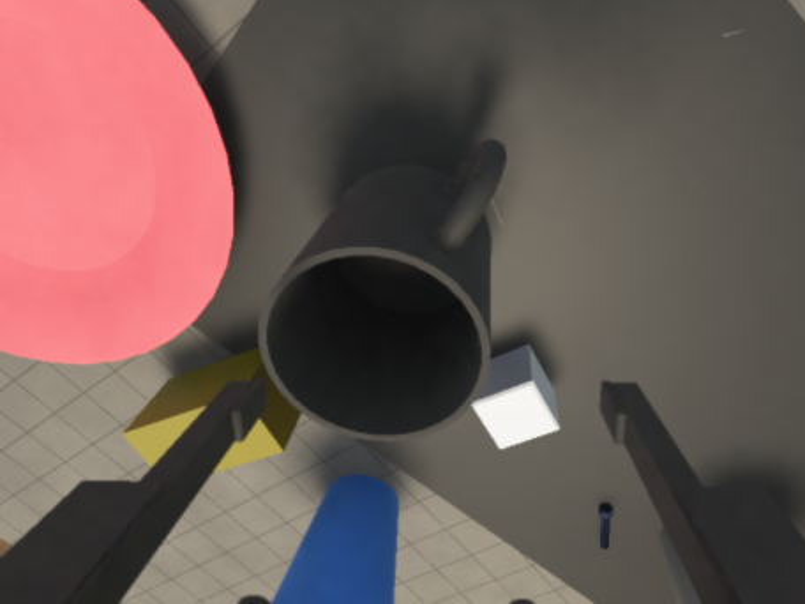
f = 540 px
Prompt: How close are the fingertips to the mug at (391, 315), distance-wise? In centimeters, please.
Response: Estimated at 13.7 cm.

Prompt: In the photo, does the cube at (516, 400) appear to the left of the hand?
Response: no

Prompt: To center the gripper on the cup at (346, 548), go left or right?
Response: Left, judging by the image.

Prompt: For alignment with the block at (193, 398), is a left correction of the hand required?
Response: yes

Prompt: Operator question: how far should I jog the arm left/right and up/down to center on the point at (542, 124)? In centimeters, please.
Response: Roughly 4.5 cm to the right and 7.4 cm up.

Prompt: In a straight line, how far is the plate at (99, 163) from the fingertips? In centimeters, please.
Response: 22.2 cm, roughly.

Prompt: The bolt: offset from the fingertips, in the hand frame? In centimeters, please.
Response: Shift 10.2 cm to the right, 17.8 cm down and 15.8 cm forward.

